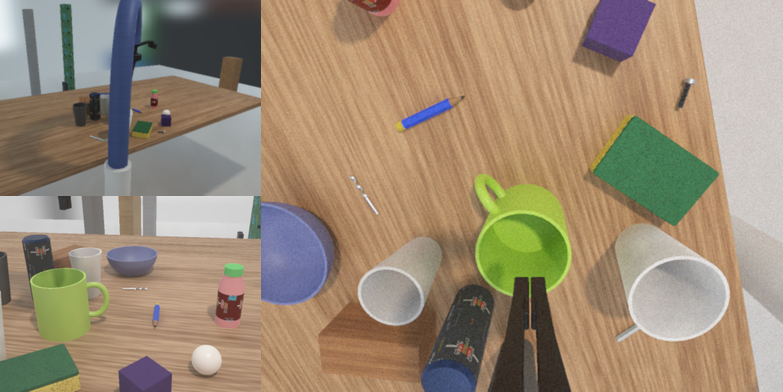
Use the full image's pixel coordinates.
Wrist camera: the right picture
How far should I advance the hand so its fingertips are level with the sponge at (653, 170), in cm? 17.4 centimeters
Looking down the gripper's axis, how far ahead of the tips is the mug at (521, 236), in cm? 20.8 centimeters
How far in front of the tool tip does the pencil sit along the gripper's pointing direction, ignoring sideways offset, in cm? 20.1 centimeters
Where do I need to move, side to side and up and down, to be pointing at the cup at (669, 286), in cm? 15.5 centimeters right and 9.5 centimeters down
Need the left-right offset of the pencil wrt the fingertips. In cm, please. 11.1 centimeters left
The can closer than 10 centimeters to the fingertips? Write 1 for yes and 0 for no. 0
